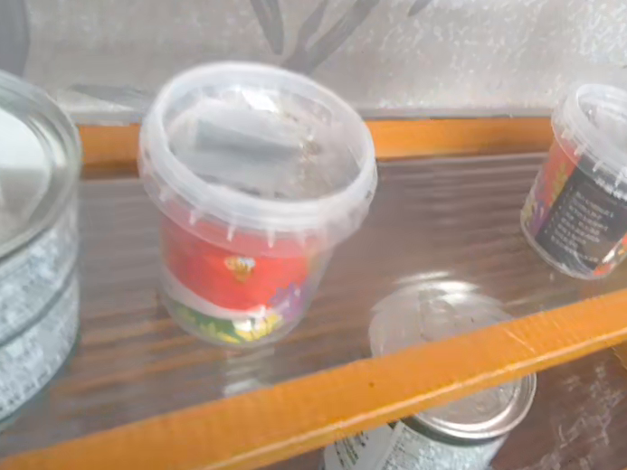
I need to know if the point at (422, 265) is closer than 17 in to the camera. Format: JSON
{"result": true}
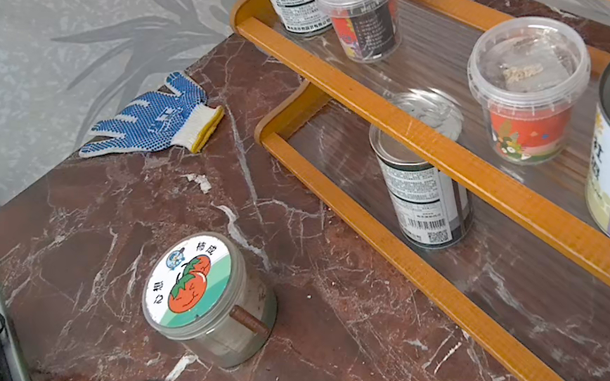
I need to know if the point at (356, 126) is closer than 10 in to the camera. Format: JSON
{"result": false}
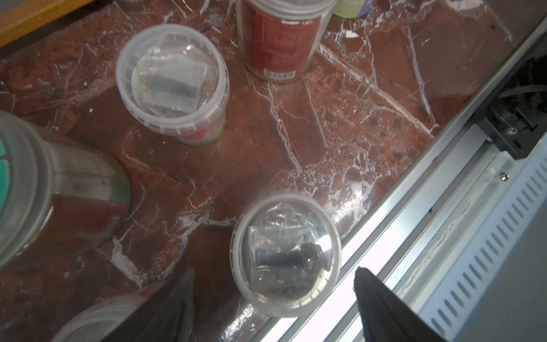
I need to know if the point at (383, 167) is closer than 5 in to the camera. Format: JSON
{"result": false}
